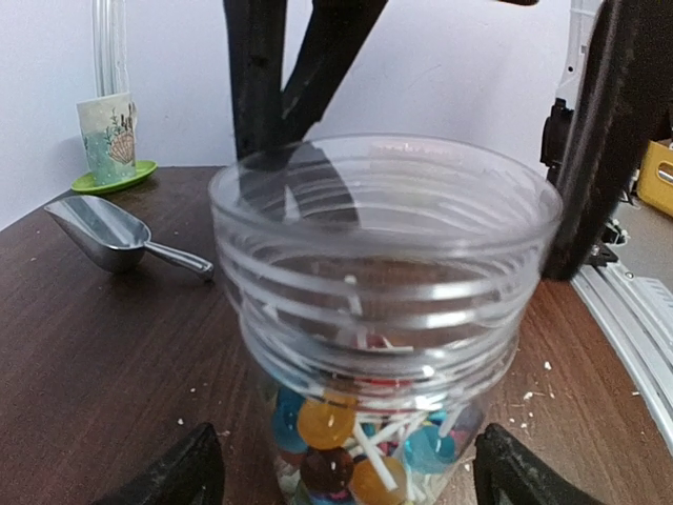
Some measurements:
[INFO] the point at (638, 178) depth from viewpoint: 20.8in
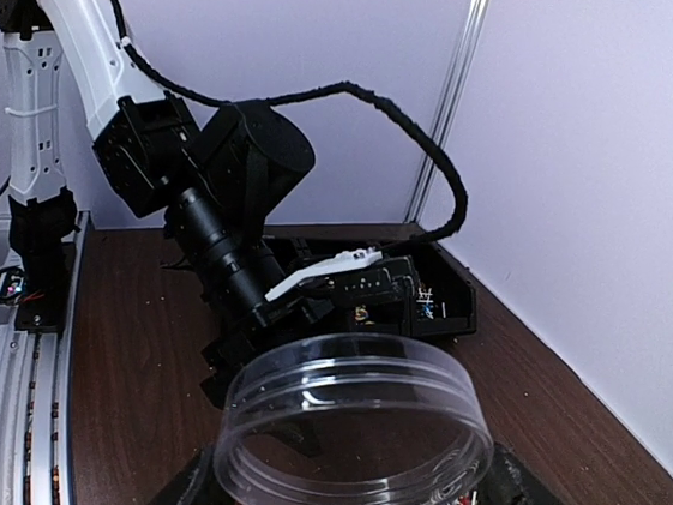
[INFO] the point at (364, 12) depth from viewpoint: 26.4in
